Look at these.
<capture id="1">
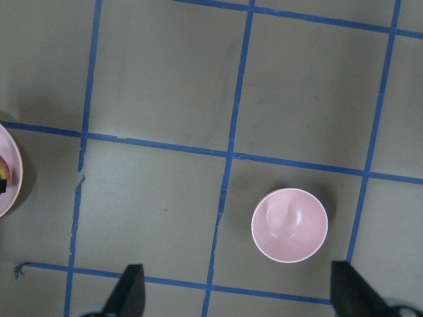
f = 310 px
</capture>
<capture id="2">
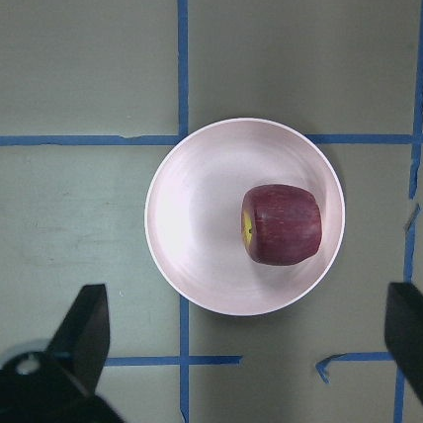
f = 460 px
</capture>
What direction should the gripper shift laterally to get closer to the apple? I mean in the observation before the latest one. left
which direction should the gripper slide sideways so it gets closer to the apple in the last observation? right
